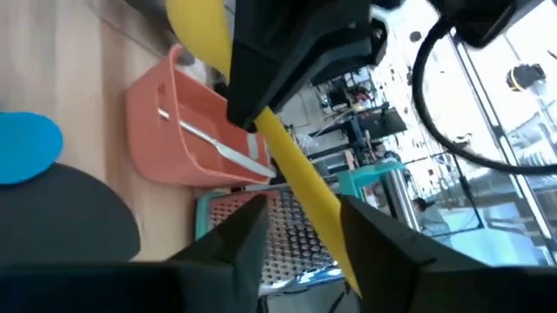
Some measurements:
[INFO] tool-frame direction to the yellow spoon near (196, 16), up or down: Up
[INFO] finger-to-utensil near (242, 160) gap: 29.4 cm
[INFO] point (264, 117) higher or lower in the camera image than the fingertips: Higher
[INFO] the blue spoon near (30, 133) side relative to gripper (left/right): Left
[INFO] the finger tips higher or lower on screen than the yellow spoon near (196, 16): Lower
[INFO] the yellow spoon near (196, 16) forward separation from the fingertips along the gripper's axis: 5.9 cm
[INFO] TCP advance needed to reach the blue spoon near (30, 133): 9.1 cm
